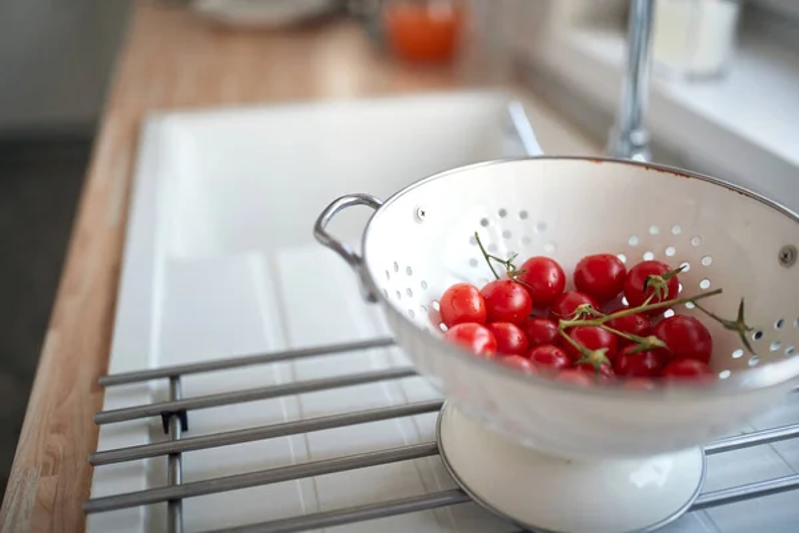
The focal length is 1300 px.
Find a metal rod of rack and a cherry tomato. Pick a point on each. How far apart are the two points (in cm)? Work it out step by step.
Metal rod of rack: pixel (263, 432), depth ≈ 64.9 cm
Cherry tomato: pixel (685, 337), depth ≈ 62.0 cm
Gap in the image plane ≈ 21.0 cm
Depth gap = 64.9 - 62.0 = 2.9 cm
Distance = √(gap in the image plane² + depth gap²) = √(21.0² + 2.9²) = 21.2 cm
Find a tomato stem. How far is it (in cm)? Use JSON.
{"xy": [637, 311], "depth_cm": 61.7}
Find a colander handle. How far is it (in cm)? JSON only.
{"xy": [342, 247], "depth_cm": 59.6}
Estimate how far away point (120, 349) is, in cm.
75.4
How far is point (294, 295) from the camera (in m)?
0.85
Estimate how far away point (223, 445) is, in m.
0.65
